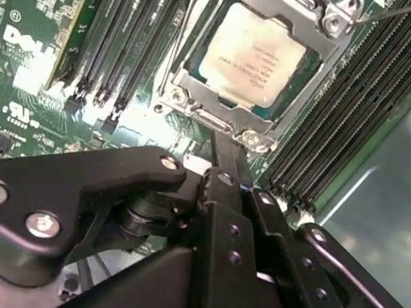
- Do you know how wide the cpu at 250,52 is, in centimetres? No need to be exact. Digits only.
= 4
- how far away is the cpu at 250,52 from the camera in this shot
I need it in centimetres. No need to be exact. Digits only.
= 18
